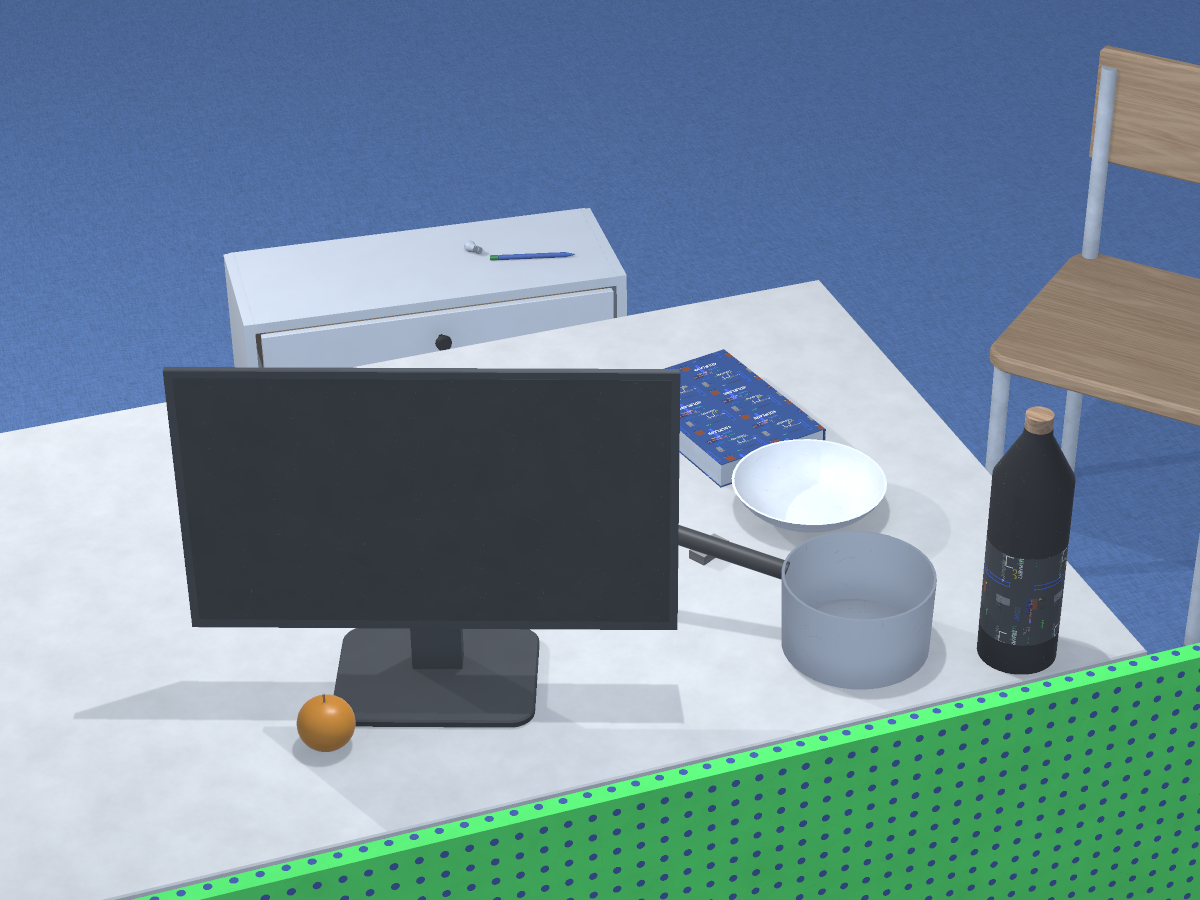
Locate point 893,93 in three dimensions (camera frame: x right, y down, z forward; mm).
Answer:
(700, -850, 6196)

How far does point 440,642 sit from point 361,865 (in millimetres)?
637

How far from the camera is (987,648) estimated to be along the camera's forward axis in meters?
2.863

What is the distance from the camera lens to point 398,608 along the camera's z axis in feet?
9.191

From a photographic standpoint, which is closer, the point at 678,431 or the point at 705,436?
the point at 678,431

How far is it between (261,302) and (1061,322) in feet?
4.381

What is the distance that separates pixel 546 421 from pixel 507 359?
2.530ft

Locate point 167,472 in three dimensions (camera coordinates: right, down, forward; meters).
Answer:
(-0.534, 0.028, 3.209)

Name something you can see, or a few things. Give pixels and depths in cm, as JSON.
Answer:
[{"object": "pot", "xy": [845, 591], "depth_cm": 296.6}, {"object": "book", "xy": [733, 415], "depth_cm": 324.7}]

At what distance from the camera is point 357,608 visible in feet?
9.195

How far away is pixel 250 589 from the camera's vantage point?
2792 millimetres

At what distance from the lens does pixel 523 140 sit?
5.999m

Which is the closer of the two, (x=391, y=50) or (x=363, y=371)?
(x=363, y=371)

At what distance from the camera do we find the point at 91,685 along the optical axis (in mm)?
2854

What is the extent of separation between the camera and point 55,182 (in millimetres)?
5839

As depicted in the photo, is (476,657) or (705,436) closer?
(476,657)

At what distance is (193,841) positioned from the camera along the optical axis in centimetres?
263.8

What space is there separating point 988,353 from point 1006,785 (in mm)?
2813
